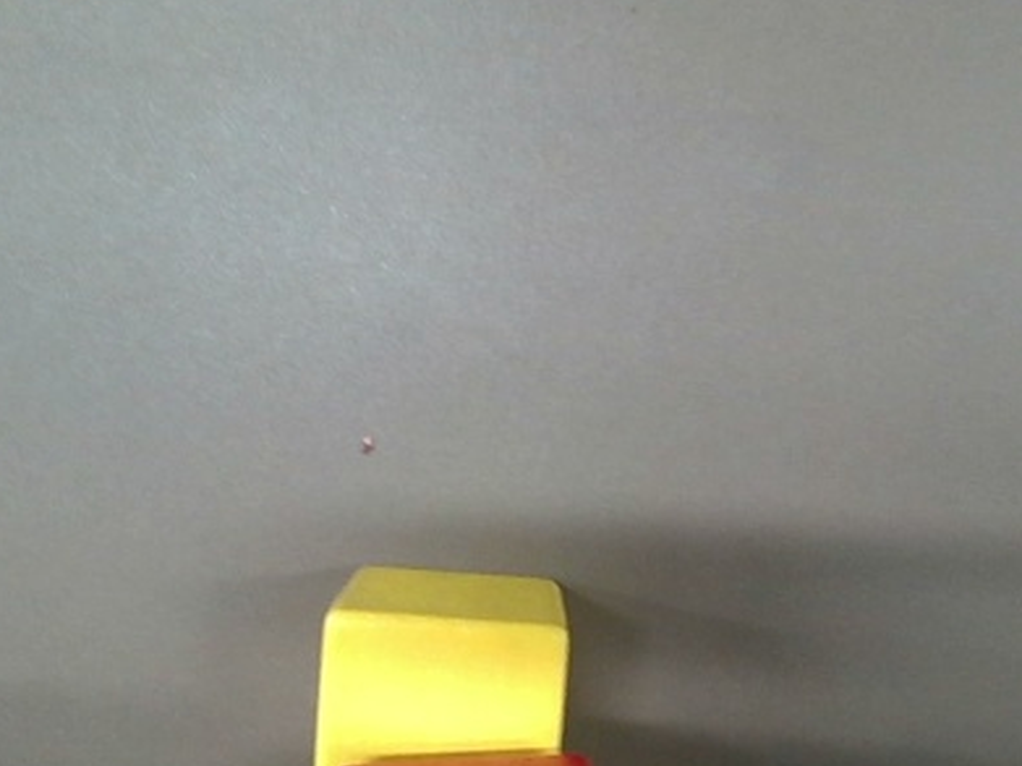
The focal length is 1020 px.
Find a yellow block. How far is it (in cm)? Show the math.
Pixel: (443, 662)
Edge pixels: (319, 686), (564, 702)
Span in pixels = √((564 − 319)² + (702 − 686)²) = 246 px
Real span ≈ 5.0 cm
Distance from the camera = focal length × real span ÷ span in pixels = 1020 × 5.0 ÷ 246 = 20.7 cm
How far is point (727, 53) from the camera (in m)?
0.240
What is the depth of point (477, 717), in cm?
20.7
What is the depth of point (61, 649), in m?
0.253
